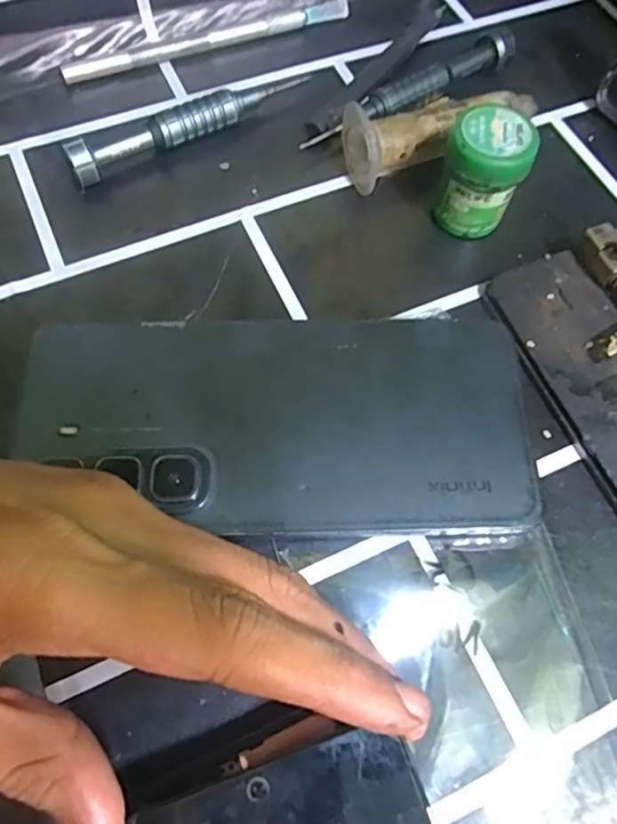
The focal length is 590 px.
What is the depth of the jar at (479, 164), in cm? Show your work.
Edge pixels: (511, 109), (449, 234)
Physical size parallel to the image plane ≈ 5.3 cm
Size in the image = sqrt((511 - 449)^2 + (234 - 109)^2) = 140 px
Distance from the camera = focal length * physical size / size in the image = 590 * 5.3 / 140 = 22.3 cm
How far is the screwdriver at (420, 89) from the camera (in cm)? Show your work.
Edge pixels: (299, 145), (515, 40)
Physical size parallel to the image plane ≈ 10.6 cm
Size in the image = sqrt((515 - 299)^2 + (145 - 40)^2) = 240 px
Distance from the camera = focal length * physical size / size in the image = 590 * 10.6 / 240 = 26.1 cm
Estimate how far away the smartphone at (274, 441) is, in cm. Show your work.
Edge pixels: (16, 428), (525, 428)
Physical size parallel to the image plane ≈ 16.8 cm
Size in the image = 525 - 16 = 509 px
Distance from the camera = focal length * physical size / size in the image = 590 * 16.8 / 509 = 19.5 cm
